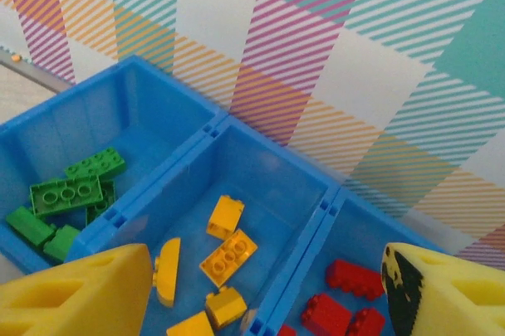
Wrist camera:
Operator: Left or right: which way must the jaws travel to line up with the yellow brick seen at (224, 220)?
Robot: Looks like left.
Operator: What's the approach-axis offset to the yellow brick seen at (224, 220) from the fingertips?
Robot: Roughly 23.3 cm.
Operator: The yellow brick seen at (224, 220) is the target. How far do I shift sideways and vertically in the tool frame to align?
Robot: Go 4.6 cm left and 18.4 cm down.
